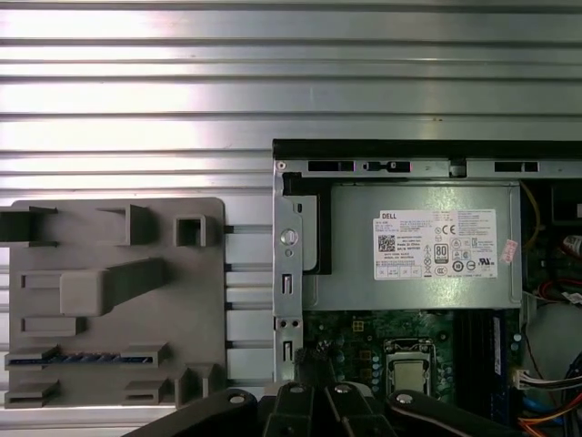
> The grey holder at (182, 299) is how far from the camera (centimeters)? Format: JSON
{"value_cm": 36.6}
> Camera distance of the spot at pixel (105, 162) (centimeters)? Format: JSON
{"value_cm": 37.4}
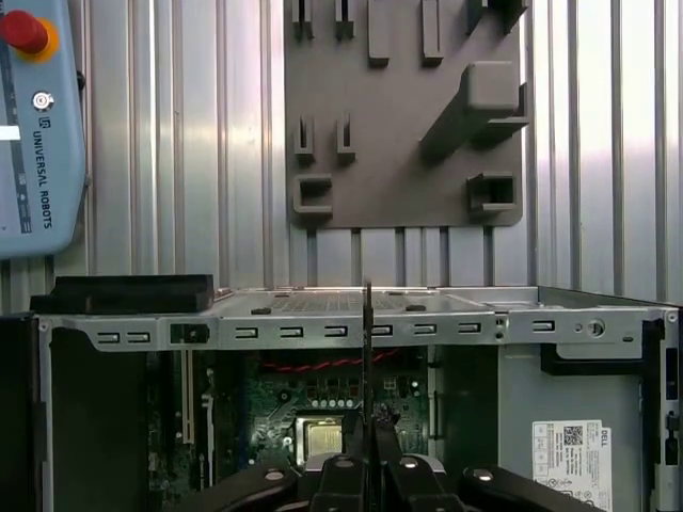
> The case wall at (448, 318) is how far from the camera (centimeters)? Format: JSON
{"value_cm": 20.9}
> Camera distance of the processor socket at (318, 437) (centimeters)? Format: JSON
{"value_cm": 35.9}
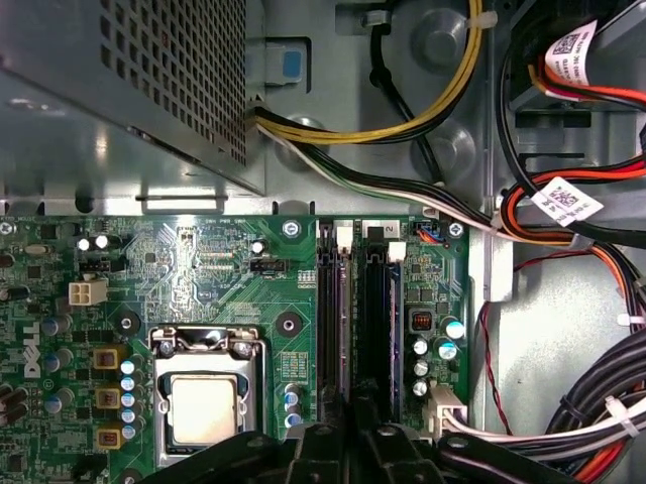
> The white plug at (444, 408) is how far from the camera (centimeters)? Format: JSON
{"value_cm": 15.7}
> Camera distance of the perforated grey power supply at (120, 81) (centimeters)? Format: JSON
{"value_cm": 6.2}
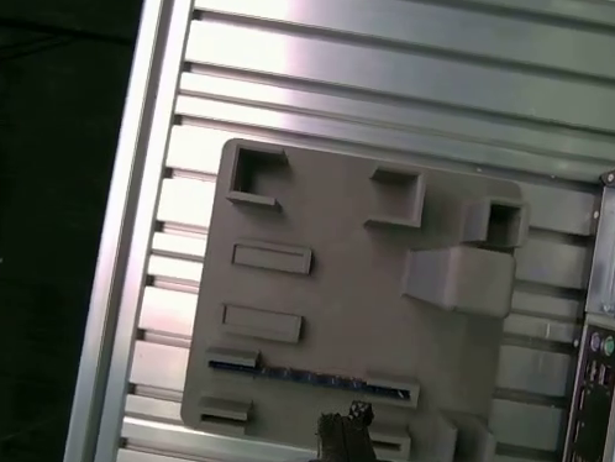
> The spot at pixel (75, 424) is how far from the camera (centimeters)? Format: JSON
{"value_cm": 35.0}
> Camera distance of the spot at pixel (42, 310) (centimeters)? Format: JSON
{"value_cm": 116.9}
